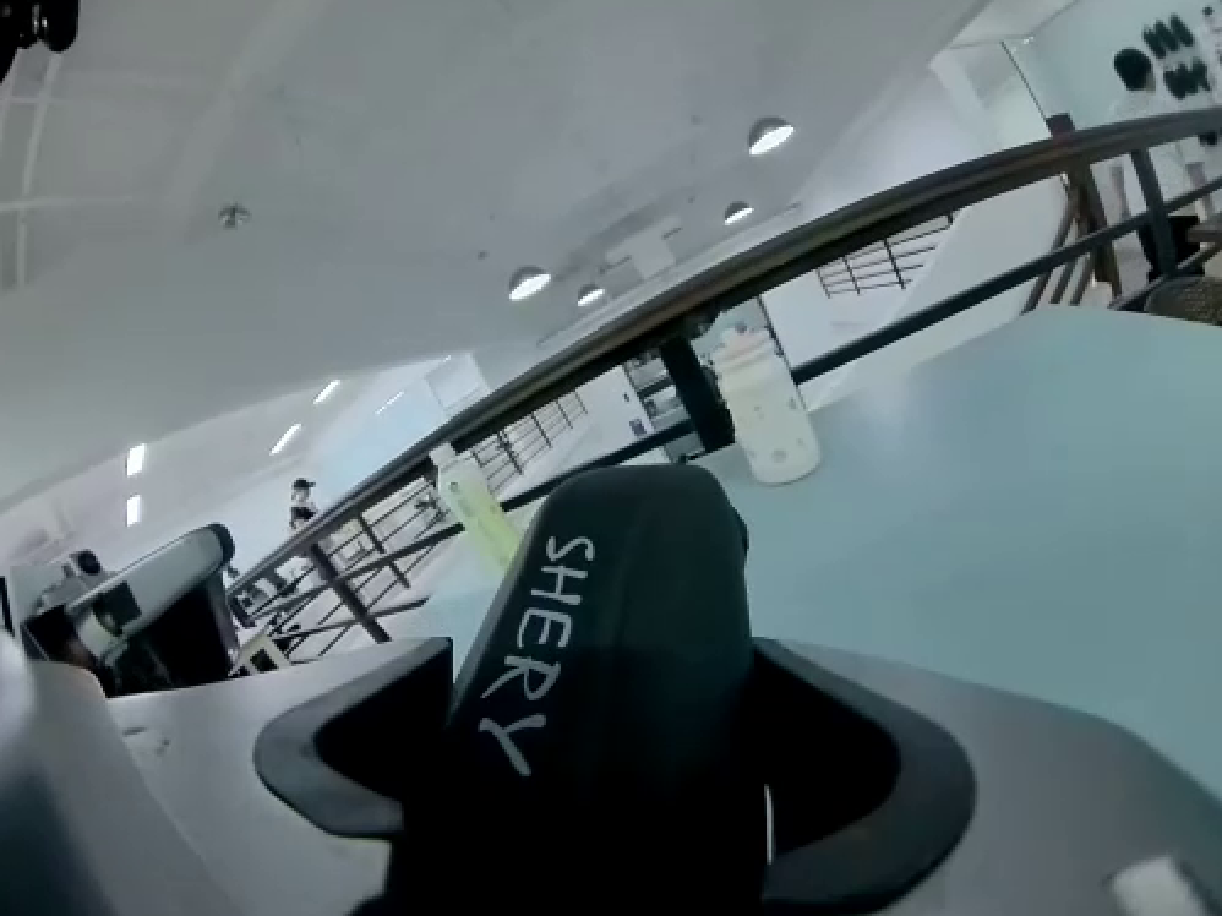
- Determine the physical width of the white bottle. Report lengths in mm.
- 77 millimetres
